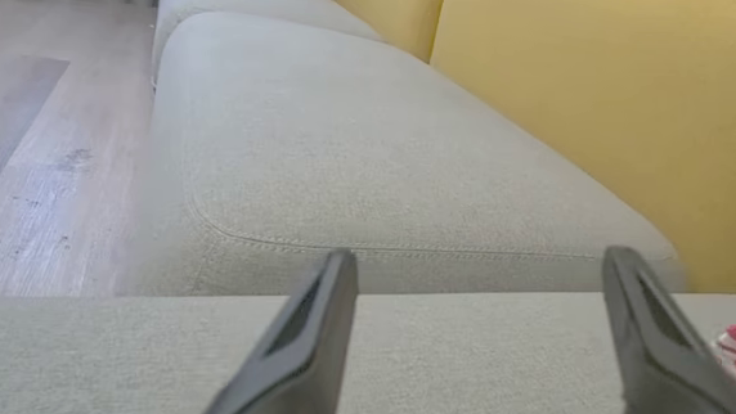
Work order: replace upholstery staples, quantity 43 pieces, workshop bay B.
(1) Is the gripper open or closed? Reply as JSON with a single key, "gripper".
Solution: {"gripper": "open"}
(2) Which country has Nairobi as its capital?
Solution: Kenya
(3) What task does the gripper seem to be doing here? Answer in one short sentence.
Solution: The gripper is held over a sofa with nothing between its fingers, so the exact task isn't clear.
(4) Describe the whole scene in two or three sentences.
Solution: The view looks along a sofa with light grey seats and yellow upright parts on the right. A pale wood-look floor shows at the left, and two dark grey gripper fingers reach in from the bottom. A small part of something pink and white is visible at the right edge.
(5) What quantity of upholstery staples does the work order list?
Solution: 43 pieces
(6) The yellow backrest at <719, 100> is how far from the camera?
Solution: 28 inches.
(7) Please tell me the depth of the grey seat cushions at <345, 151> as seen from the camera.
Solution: 26 inches.
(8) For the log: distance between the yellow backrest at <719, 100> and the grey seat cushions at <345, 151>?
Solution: 18 inches.
